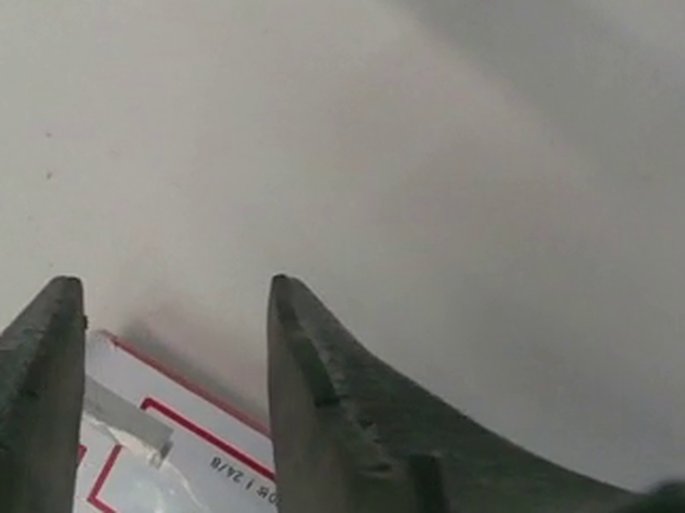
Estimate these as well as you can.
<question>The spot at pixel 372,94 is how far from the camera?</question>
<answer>about 9.5 in</answer>
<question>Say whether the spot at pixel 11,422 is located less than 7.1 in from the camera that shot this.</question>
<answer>yes</answer>
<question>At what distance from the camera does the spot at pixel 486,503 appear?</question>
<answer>about 2.7 in</answer>
